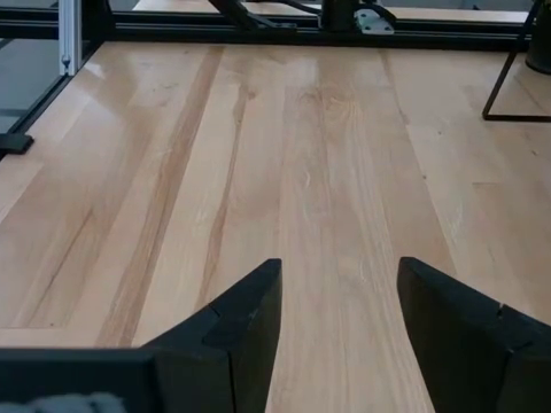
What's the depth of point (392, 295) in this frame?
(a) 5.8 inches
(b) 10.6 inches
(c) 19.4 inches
(b) 10.6 inches

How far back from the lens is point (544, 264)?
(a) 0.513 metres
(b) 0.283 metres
(b) 0.283 metres

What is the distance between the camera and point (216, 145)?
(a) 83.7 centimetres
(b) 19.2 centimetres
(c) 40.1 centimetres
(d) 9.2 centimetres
(c) 40.1 centimetres

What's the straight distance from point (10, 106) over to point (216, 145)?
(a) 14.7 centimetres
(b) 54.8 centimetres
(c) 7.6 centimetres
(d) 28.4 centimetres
(d) 28.4 centimetres

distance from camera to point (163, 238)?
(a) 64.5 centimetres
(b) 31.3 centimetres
(b) 31.3 centimetres

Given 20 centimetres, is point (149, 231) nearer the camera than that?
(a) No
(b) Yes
(a) No

